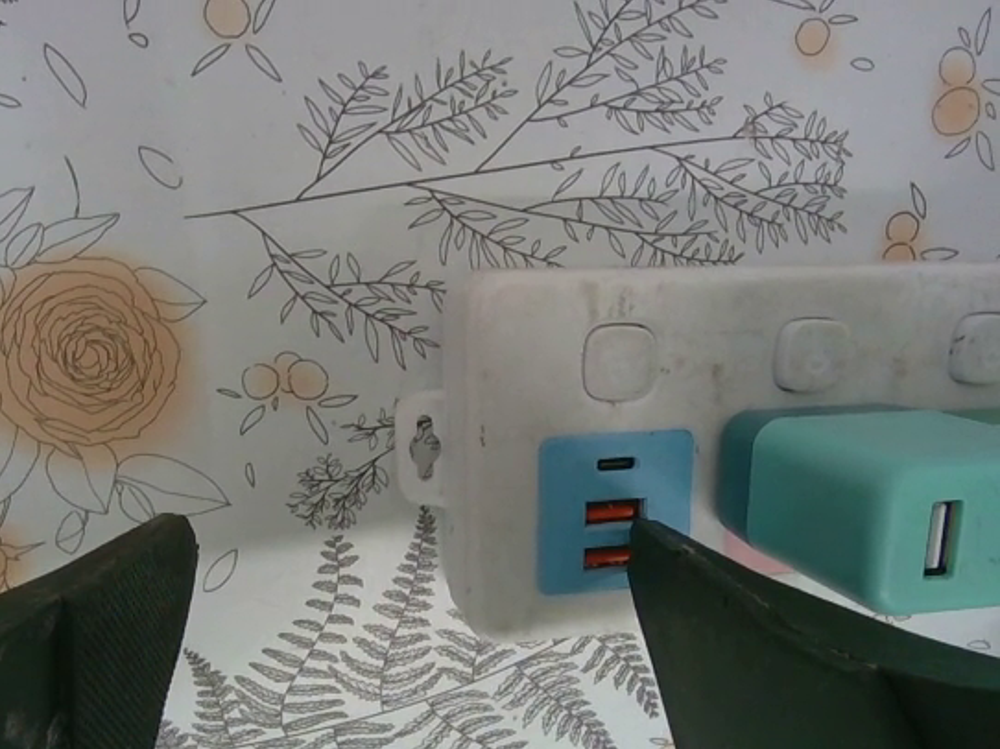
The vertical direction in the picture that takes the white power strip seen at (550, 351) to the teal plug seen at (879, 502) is down.
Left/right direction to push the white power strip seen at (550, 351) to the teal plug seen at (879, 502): right.
